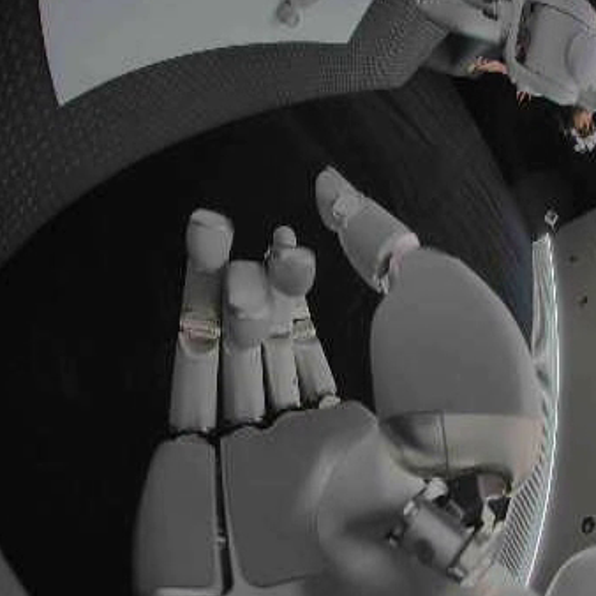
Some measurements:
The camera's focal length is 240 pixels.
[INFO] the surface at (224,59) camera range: 21.8 cm
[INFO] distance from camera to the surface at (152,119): 21.9 cm
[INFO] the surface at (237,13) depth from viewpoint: 16.7 cm
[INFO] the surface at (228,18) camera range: 16.8 cm
